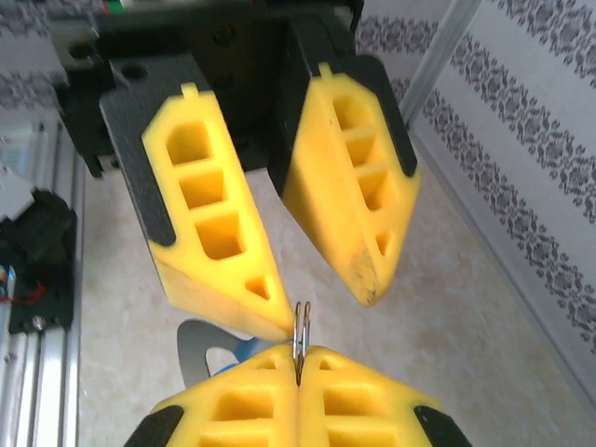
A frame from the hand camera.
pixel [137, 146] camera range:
8.4 centimetres
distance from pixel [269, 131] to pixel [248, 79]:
2.6 centimetres
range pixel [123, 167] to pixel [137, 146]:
0.6 centimetres
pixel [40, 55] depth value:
58.7 centimetres
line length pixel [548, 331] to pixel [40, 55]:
97.8 centimetres
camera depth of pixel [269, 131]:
14.3 centimetres
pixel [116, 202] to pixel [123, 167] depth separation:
53.4 centimetres
